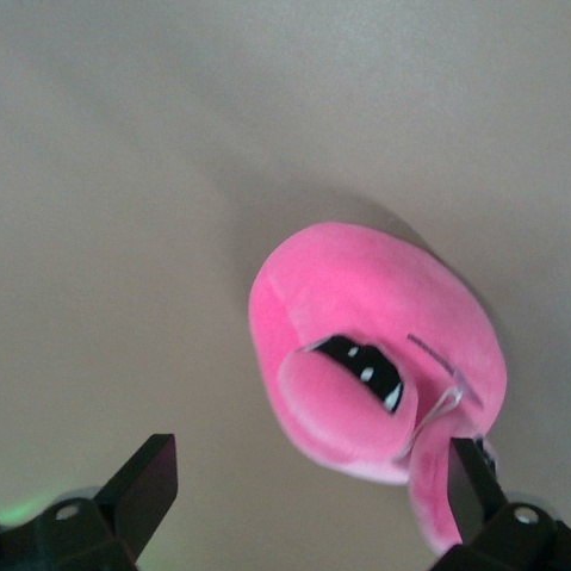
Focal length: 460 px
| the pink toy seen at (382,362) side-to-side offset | 27 mm to the right |
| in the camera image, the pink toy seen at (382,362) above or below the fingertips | above |
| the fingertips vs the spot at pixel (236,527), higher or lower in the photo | higher |
